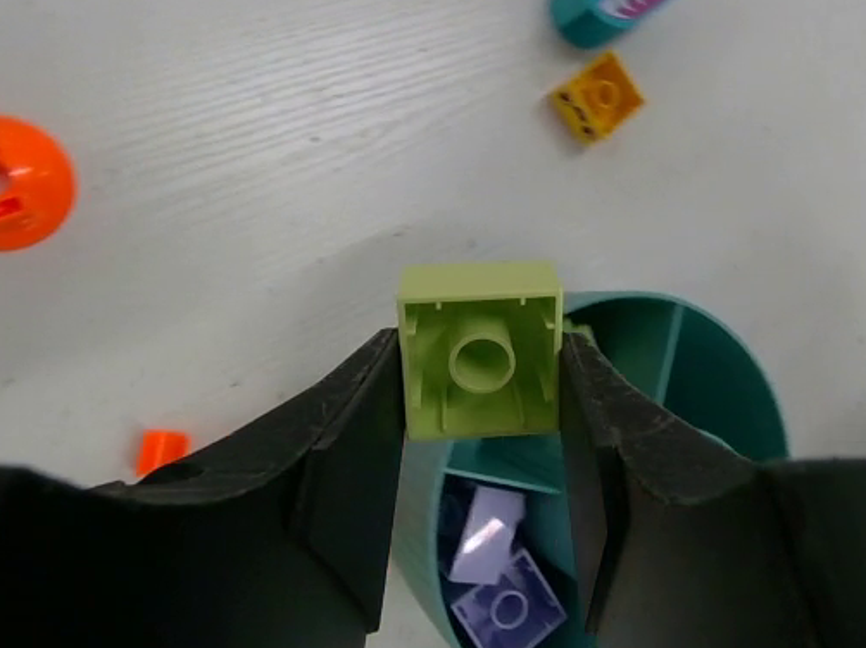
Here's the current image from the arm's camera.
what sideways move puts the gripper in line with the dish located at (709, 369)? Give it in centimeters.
8.8 cm to the right to line up with the dish located at (709, 369).
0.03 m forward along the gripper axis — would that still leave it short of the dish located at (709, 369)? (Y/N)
Y.
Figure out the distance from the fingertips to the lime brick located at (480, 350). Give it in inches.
Around 0.2 in, I'd say.
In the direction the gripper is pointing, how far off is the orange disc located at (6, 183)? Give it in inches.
That'd be 3.5 in.
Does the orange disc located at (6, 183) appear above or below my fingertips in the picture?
In the picture, the orange disc located at (6, 183) is above the fingertips.
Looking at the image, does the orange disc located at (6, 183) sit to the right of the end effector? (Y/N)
N.
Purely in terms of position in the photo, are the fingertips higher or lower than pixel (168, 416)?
In the photo, the fingertips appear higher than pixel (168, 416).
